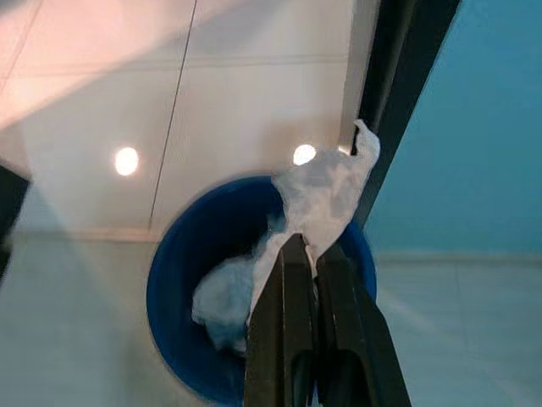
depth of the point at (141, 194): 81.9cm
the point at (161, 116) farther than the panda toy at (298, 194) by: not in the image
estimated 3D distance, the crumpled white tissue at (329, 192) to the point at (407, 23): 14.5cm
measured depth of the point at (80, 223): 81.1cm
